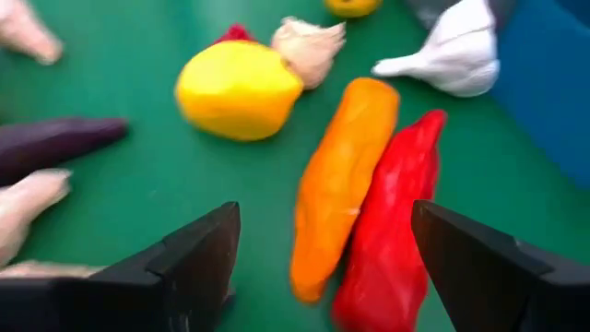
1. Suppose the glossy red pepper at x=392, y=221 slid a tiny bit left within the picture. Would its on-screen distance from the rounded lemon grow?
no
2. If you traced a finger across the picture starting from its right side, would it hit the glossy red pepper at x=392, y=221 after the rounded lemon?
no
